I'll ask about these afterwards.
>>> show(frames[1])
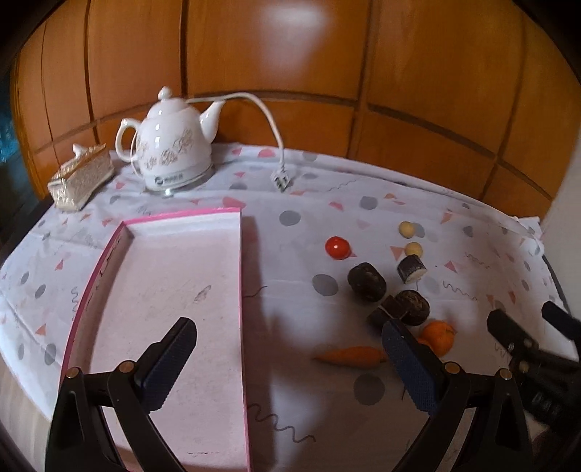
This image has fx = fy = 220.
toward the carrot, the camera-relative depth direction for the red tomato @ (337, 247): closer
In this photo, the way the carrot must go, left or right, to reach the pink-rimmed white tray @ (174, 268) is left.
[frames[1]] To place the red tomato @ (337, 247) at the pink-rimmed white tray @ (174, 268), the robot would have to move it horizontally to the left in the image.
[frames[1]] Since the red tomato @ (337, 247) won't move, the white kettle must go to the right in the image to meet it.
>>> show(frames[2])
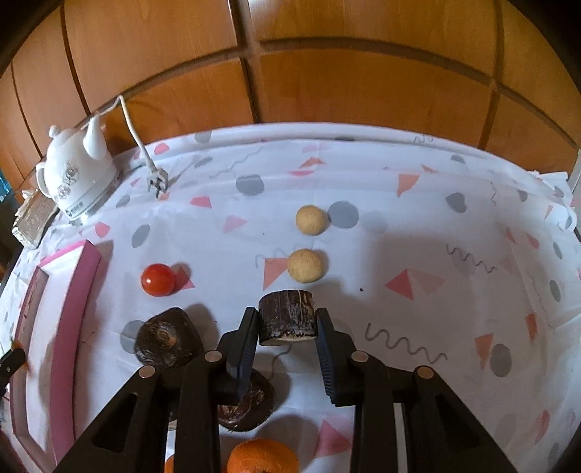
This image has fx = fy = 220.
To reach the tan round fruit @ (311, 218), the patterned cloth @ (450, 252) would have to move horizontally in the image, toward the left.
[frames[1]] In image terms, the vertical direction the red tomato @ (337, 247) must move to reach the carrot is down.
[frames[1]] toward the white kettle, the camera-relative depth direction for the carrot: farther
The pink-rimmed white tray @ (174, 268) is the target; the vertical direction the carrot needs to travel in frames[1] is up.
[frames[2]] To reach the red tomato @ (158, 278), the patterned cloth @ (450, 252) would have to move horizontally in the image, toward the left.
